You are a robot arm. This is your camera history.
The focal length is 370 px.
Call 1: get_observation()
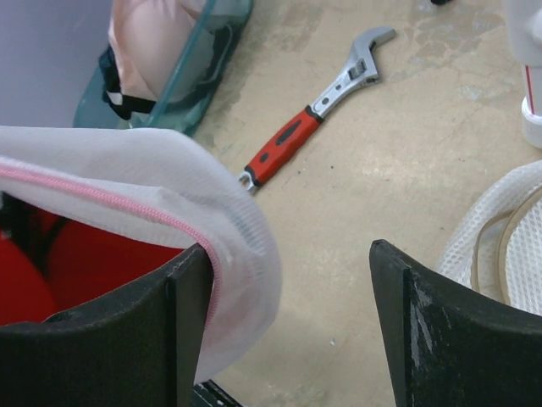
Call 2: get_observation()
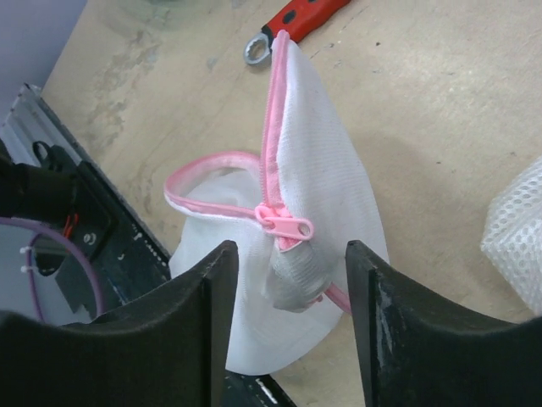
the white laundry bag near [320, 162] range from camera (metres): 0.155
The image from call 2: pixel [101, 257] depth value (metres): 0.423
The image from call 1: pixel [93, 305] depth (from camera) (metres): 0.087
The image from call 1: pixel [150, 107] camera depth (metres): 0.534
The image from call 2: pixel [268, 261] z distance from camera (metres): 0.149
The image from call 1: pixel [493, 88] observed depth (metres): 0.316
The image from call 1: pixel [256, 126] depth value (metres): 0.485
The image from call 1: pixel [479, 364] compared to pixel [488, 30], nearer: pixel [479, 364]
